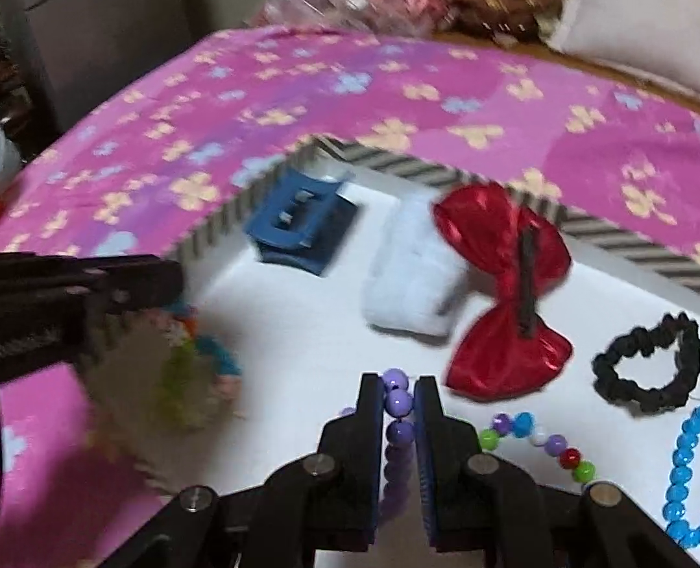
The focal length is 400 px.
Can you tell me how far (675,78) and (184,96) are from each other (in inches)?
31.92

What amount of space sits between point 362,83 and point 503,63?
0.198 meters

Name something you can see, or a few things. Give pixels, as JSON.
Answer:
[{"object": "beaded bracelet", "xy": [539, 441]}, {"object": "multicoloured bracelet", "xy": [194, 360]}]

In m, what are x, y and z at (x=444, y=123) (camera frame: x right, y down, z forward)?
(0.086, -0.151, 0.343)

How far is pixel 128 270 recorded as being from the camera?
135 mm

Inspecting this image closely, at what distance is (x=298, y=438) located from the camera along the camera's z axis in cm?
17.2

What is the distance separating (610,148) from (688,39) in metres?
0.502

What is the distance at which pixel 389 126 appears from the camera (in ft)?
1.152

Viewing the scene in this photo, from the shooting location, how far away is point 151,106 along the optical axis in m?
0.523

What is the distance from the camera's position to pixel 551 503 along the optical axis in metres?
0.062

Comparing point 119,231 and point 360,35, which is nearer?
point 119,231

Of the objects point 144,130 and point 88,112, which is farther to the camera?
point 88,112

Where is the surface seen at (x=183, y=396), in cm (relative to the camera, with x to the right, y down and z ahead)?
(-8.7, 5.8, 18.8)

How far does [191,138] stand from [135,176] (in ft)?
0.254

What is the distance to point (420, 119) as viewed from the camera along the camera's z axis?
0.354 metres

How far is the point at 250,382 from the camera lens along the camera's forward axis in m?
0.196

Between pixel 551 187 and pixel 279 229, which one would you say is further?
pixel 551 187

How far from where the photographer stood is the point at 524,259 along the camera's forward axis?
17.2 cm
